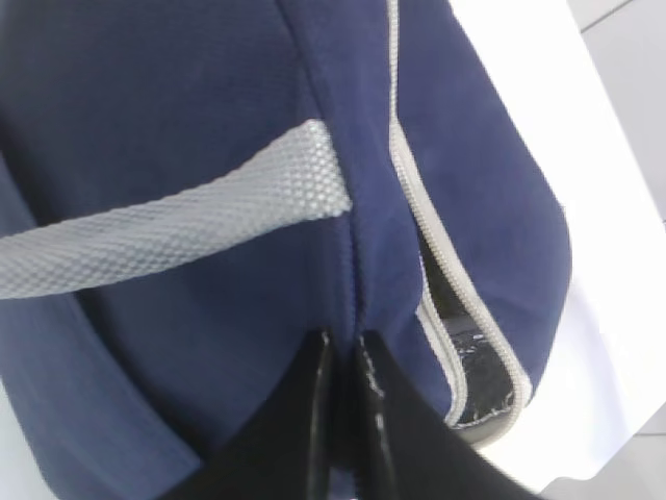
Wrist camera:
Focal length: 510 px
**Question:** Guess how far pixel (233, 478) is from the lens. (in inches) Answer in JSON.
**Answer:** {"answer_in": 2.7}

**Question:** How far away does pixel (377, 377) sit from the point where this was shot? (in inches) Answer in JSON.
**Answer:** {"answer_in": 3.9}

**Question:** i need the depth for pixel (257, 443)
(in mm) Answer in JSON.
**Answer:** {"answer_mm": 79}

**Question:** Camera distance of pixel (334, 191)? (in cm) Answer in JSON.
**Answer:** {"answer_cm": 9.5}

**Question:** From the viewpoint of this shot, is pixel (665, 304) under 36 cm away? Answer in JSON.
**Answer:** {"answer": false}

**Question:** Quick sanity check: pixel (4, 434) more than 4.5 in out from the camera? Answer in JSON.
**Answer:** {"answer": true}

